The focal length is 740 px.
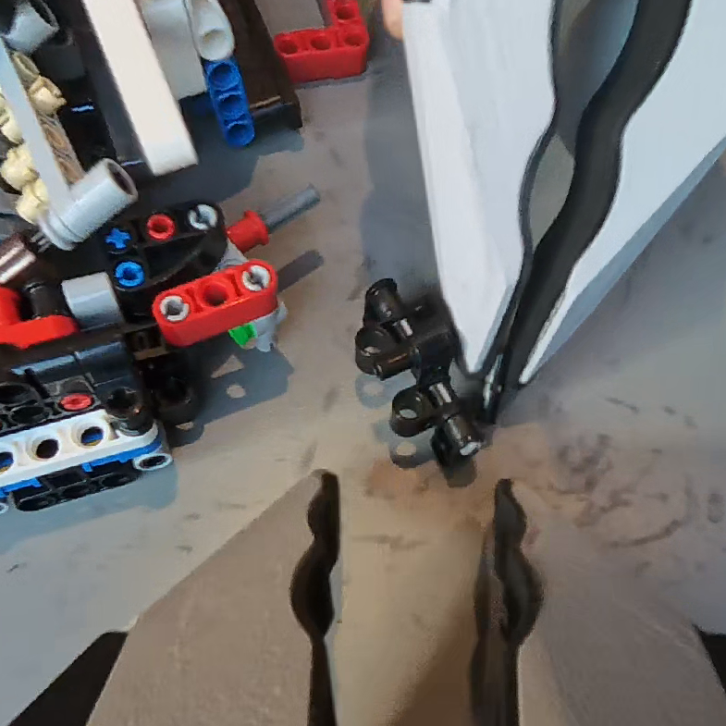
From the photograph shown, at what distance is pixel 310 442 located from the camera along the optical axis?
0.165 m

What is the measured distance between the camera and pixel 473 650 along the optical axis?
0.144m

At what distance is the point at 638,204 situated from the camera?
0.473 feet

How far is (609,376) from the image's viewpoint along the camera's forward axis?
0.178m

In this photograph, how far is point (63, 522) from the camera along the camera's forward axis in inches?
6.02

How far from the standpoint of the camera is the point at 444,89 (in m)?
0.138

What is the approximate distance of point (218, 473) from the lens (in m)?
0.160

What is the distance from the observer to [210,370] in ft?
0.563
